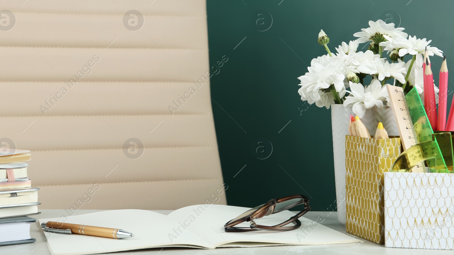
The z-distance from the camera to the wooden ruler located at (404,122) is 82.4 cm.
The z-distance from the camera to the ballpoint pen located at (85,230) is 78.6 cm.
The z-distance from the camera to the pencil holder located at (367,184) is 81.5 cm.
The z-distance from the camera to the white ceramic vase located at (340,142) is 93.7 cm.
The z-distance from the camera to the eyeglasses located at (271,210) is 84.5 cm.
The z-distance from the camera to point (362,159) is 82.8 cm.
